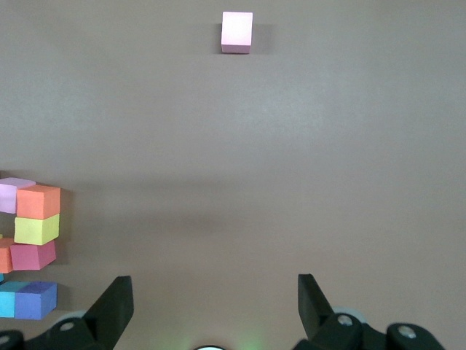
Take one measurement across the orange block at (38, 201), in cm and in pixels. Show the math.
True size ≈ 7.7 cm
Edges: (38, 185), (38, 219)
Size in pixels = 219 - 185 = 34 px
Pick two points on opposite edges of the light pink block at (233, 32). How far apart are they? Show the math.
True size ≈ 5.7 cm
Edges: (222, 32), (251, 33)
Size in pixels = sqrt((251 - 222)^2 + (33 - 32)^2) = 29 px
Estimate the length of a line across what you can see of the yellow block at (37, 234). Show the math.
True size ≈ 5.7 cm
Edges: (37, 219), (37, 244)
Size in pixels = 244 - 219 = 25 px
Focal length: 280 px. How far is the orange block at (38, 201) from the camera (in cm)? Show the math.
Distance = focal length * true size / size in pixels = 280 * 7.7 / 34 = 63.4 cm
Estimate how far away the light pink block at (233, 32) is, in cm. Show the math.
Distance = focal length * true size / size in pixels = 280 * 5.7 / 29 = 55.0 cm
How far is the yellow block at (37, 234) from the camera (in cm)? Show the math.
Distance = focal length * true size / size in pixels = 280 * 5.7 / 25 = 63.8 cm
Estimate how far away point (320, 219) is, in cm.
66.3
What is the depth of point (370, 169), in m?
0.64
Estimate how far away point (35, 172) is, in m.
0.66
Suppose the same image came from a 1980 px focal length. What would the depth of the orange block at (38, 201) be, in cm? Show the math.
Distance = focal length * true size / size in pixels = 1980 * 7.7 / 34 = 448.4 cm
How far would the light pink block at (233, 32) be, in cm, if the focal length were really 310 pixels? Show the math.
Distance = focal length * true size / size in pixels = 310 * 5.7 / 29 = 60.9 cm
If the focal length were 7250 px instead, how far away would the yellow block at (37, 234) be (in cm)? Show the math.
Distance = focal length * true size / size in pixels = 7250 * 5.7 / 25 = 1653.0 cm
